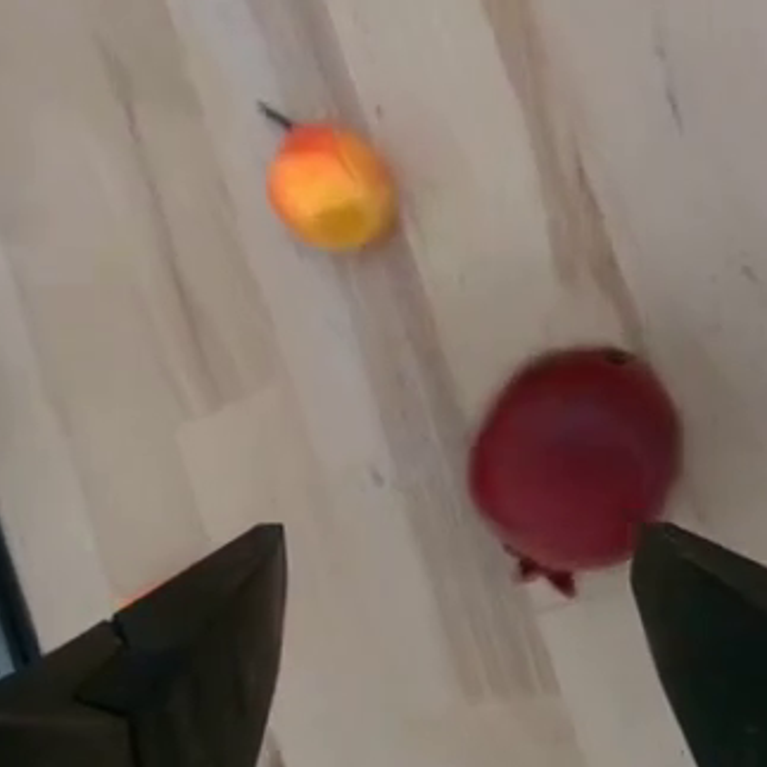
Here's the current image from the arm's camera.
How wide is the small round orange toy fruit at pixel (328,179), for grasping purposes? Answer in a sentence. To grasp the small round orange toy fruit at pixel (328,179), the gripper must open about 28 millimeters.
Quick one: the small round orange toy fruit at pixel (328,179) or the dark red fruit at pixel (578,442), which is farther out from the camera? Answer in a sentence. For the dark red fruit at pixel (578,442) versus the small round orange toy fruit at pixel (328,179), the deeper object is the small round orange toy fruit.
